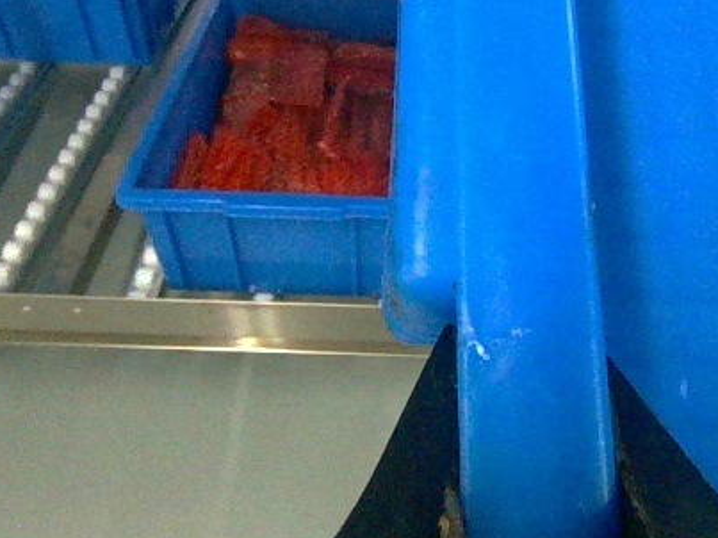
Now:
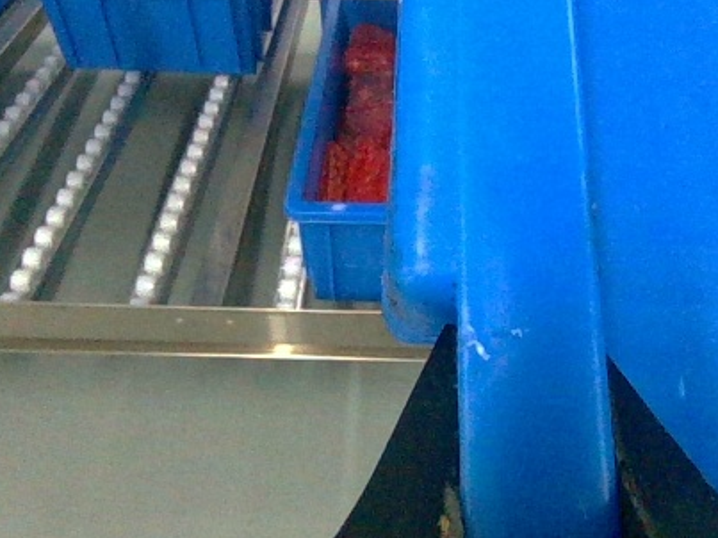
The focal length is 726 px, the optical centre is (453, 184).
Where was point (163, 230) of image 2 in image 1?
[28, 219]
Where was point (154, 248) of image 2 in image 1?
[15, 237]
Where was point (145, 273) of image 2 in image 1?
[1, 261]
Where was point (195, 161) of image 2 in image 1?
[74, 151]
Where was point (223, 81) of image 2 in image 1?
[118, 71]
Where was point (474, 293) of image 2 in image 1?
moved
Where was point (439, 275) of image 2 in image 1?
moved
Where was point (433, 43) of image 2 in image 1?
moved
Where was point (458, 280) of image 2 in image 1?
moved
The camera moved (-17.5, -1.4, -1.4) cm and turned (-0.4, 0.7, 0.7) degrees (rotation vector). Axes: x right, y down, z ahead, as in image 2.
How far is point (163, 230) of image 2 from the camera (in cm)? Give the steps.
In image 1: (28, 219)
Lens distortion: small
Without the rotation = (28, 219) rotated by (0.4, -0.7, -0.7) degrees = (17, 219)
Shift in x = 17 - 163 = -146 px
Pixels from centre = 17 - 453 = -436 px
Depth = (focal length * move right - pixels from centre * move ahead) / shift = (726 * (-17.5) - (-436) * (-1.4)) / (-146) = (-12705 - 610.4) / (-146) = -13315.4 / (-146) = 91.2 cm
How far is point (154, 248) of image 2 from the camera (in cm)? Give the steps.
In image 1: (15, 237)
Lens distortion: small
Without the rotation = (15, 237) rotated by (0.4, -0.7, -0.7) degrees = (4, 238)
Shift in x = 4 - 154 = -150 px
Pixels from centre = 4 - 453 = -449 px
Depth = (focal length * move right - pixels from centre * move ahead) / shift = (726 * (-17.5) - (-449) * (-1.4)) / (-150) = (-12705 - 628.6) / (-150) = -13333.6 / (-150) = 88.9 cm
